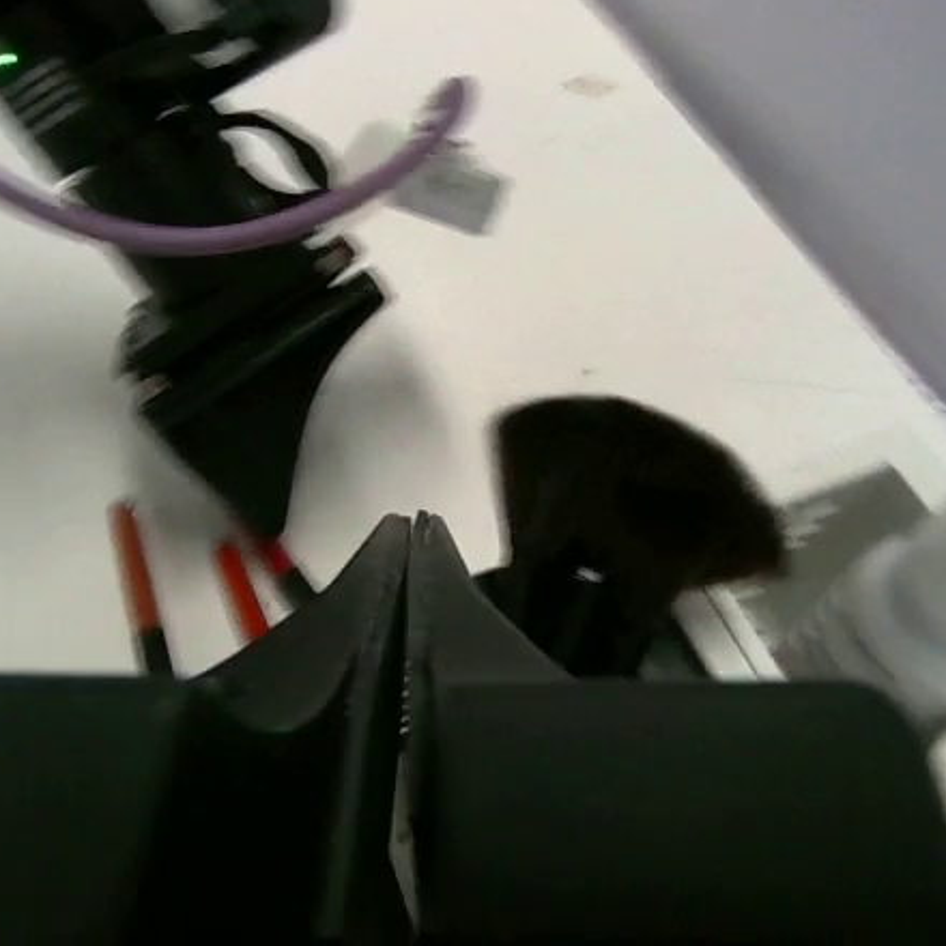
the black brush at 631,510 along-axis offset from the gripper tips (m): 0.03
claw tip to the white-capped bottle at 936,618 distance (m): 0.14
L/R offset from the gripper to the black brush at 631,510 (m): right: 0.05
